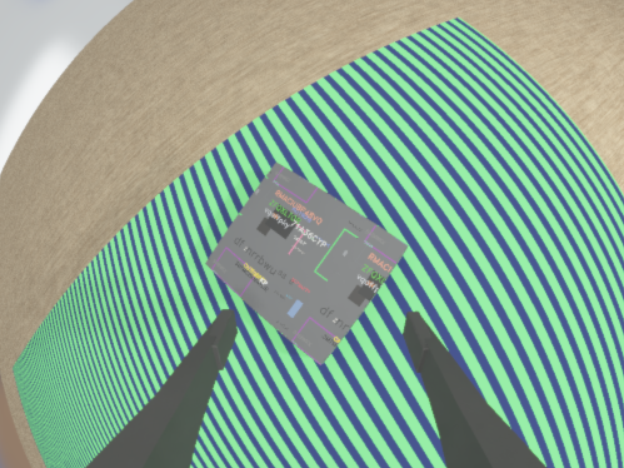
Prompt: Estimate how far from the lens the box at <304, 260> is. (Unit: cm)
Response: 21.6

Prompt: Estimate depth: the spot at pixel <510, 64>. (Unit: cm)
Response: 22.5

Prompt: I want to know how far the spot at pixel <360, 19> is from the box at <304, 260>. (Unit: cm)
Response: 147.5

Prompt: Give me the range from the camera to the spot at pixel <612, 265>. (Unit: cm)
Response: 15.7

Prompt: between the spot at pixel <542, 160> and the spot at pixel <610, 111> which is further from camera
Response: spot at pixel <610, 111>

Prompt: Which one is farther, camera-wise: the spot at pixel <317, 313> or the spot at pixel <360, 19>?
Response: spot at pixel <360, 19>

Prompt: How far does the camera sit from the spot at pixel <573, 148>? (Unit: cm)
Response: 19.0

